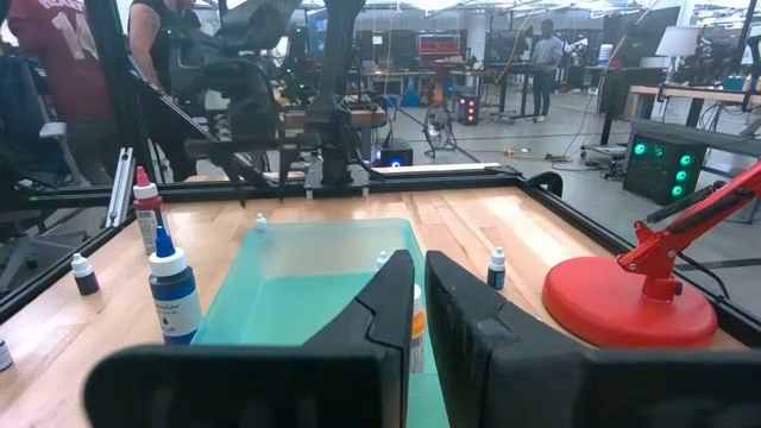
[request] Would the red-capped bottle located at (149, 202) get closer to the centre if the camera's view shifted left?
[reply] yes
[request] Right or left: which direction should I push the red-capped bottle located at (149, 202) to close its gap with the photo's centre line?
[reply] right
[request] If the centre marker had to be moved to sit on the tall blue bottle located at (173, 279), should the marker go left or right?
[reply] left
